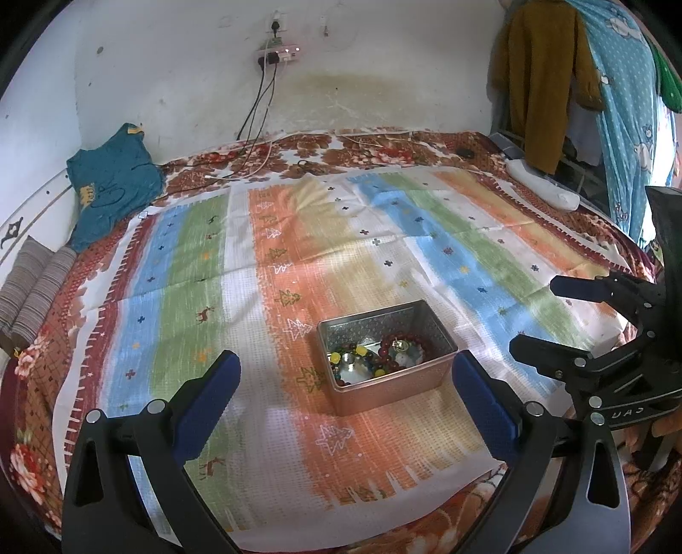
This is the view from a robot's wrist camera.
What's the extra depth of point x=205, y=245 beyond point x=385, y=449 in mm? No need to be exact. Reply in plain English. I'd say 278 mm.
I need the actual distance from point x=205, y=245 to point x=536, y=213, not the on-screen one. Measure in mm. No need to be exact. Reply in plain English. ~1025 mm
Range to point x=183, y=369 in mm? No need to be exact. Reply in plain English. I'd estimate 291 mm.
How far into the scene is point x=281, y=170, counting from the camera in mm? No need to be exact. Reply in plain English. Somewhere near 837 mm.
